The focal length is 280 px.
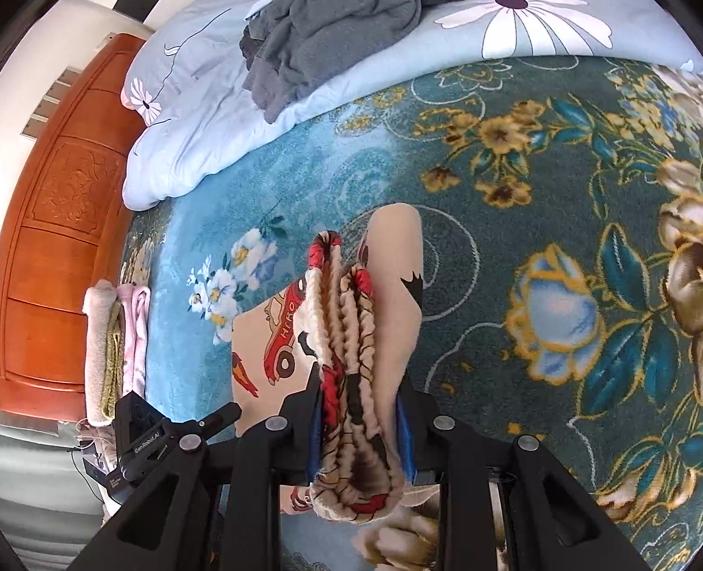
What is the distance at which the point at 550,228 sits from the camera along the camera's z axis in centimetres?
15.8

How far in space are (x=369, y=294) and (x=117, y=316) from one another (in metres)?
0.671

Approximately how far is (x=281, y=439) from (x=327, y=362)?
0.036 meters

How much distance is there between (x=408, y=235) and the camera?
0.422 ft

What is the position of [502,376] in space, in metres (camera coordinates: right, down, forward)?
(0.099, 0.059, 0.159)

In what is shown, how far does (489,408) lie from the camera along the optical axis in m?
0.158

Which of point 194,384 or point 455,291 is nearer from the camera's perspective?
point 455,291

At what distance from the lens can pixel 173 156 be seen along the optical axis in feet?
1.474

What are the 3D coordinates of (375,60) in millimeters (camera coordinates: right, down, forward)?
(25, -245, 233)

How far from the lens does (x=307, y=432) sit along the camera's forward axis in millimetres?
75

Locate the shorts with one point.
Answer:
(274, 345)

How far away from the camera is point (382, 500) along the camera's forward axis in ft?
0.261

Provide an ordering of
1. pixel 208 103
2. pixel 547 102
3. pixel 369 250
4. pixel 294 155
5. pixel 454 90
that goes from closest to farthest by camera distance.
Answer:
pixel 369 250, pixel 547 102, pixel 454 90, pixel 294 155, pixel 208 103

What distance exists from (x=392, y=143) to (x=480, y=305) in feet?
0.569

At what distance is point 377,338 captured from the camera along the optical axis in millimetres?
110

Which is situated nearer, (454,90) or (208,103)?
(454,90)

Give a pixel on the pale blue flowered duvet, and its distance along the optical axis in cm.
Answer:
(209, 133), 41.3 cm

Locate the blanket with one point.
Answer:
(518,188)

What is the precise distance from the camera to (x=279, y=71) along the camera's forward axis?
0.934ft

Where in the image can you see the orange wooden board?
(53, 257)

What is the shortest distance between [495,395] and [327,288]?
0.133 m
